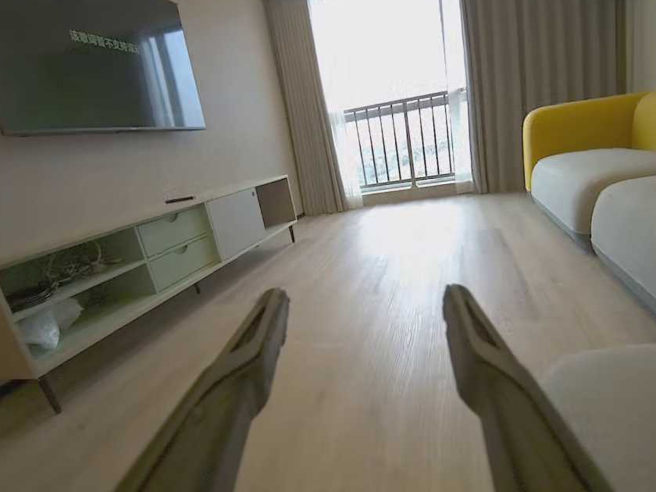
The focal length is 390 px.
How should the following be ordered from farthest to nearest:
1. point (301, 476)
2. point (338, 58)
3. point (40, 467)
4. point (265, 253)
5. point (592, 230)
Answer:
point (338, 58) → point (265, 253) → point (592, 230) → point (40, 467) → point (301, 476)

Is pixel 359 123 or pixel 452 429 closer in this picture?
pixel 452 429

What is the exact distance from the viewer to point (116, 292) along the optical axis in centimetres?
162.2

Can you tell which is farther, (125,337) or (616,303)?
(125,337)

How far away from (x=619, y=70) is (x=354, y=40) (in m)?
2.12

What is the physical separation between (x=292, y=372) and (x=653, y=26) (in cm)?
300.6

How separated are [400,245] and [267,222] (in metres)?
0.81

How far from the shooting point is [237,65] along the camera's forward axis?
2.83m

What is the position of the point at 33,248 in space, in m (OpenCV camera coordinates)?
(-0.891, 0.008, 1.232)

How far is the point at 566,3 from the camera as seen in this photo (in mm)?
2657

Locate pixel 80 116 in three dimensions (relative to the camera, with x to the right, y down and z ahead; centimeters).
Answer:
(-98.7, -51.6, 159.2)

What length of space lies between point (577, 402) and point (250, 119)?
9.516 feet

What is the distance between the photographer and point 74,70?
1.58 meters

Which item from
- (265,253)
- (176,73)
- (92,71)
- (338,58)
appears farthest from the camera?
(338,58)

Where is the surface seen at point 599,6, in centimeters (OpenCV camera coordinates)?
(199.8, -177.1, 258.5)

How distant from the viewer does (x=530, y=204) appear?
2480mm

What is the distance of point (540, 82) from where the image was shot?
9.473 feet

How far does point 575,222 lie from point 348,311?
100.2 centimetres

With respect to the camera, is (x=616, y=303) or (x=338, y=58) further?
(x=338, y=58)

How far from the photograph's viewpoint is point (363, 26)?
10.688 ft

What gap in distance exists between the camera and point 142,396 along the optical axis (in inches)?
48.40

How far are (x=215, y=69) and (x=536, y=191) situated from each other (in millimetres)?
2211

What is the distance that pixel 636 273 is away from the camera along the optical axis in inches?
40.86
